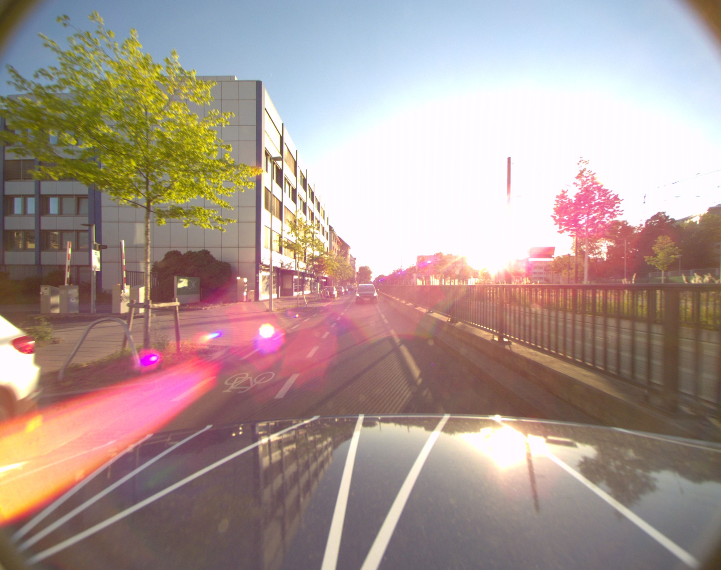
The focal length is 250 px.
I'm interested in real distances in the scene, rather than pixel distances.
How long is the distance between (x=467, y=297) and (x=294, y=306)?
13249mm

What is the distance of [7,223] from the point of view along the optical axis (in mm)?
24070

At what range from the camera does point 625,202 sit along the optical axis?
32.3 feet

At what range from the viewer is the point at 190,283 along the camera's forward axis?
1593cm

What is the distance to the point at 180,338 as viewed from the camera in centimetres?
744

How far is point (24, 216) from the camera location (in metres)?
24.2

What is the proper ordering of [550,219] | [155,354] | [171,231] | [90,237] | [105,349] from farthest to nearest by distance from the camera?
[90,237] > [171,231] > [550,219] > [105,349] > [155,354]

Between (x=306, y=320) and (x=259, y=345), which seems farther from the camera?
(x=306, y=320)

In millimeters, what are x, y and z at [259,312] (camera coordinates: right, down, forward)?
(-5782, 1370, 14357)

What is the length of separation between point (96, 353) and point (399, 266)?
6723 cm

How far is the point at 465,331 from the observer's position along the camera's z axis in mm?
6204

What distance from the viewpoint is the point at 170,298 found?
15.9m

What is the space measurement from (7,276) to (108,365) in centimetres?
3144

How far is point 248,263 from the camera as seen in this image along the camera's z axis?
20.6 m

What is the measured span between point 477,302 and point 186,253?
22.9 metres

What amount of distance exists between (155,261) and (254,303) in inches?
377

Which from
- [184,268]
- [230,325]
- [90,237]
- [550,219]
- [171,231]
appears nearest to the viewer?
[230,325]

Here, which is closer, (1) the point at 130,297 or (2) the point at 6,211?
(1) the point at 130,297

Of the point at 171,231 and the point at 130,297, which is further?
the point at 171,231

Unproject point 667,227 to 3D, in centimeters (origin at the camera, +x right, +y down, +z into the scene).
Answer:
(6335, -1251, 5243)

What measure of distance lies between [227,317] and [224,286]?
743 centimetres

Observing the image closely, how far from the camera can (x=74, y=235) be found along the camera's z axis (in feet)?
79.5

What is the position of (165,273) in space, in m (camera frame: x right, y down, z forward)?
(-13.33, -1.00, 17.21)
